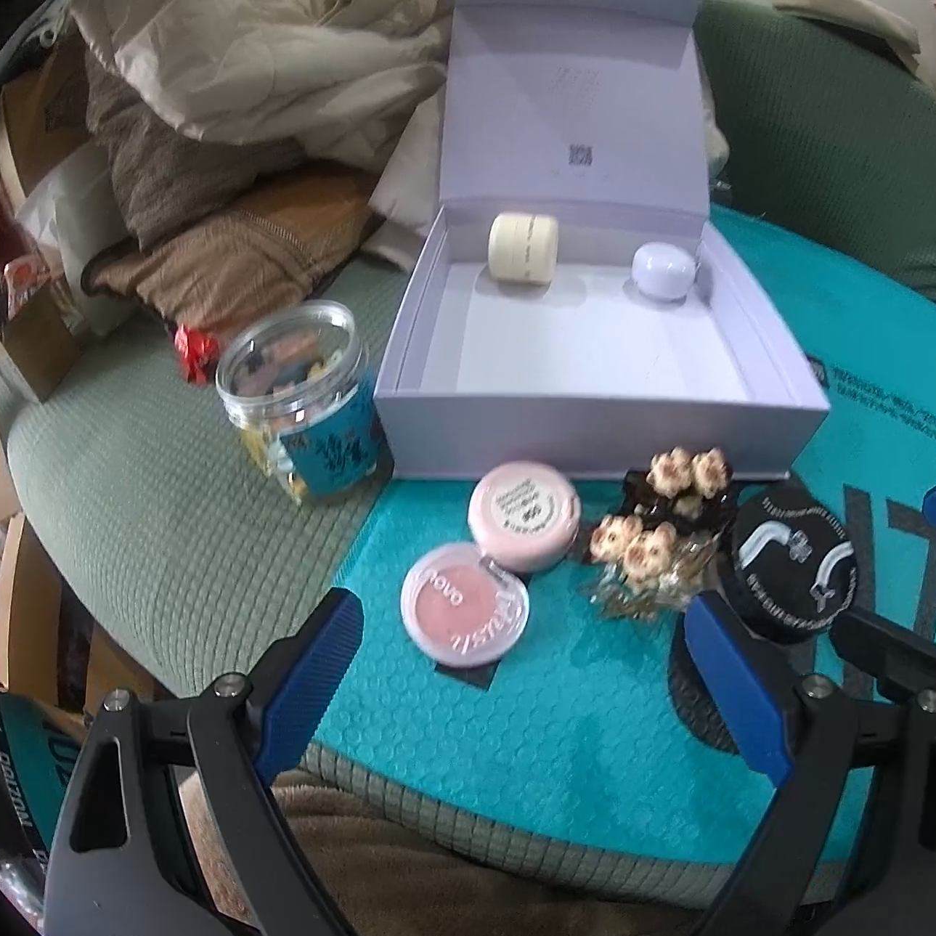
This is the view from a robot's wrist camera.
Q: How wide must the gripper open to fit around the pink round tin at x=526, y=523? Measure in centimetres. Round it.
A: 5
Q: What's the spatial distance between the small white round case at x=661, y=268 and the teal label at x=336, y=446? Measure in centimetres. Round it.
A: 25
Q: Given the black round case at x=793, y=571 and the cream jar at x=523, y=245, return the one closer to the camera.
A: black round case
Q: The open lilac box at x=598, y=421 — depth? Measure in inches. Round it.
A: 8
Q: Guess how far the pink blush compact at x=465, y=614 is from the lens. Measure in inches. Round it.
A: 7
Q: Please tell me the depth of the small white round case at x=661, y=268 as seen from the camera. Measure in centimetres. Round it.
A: 29
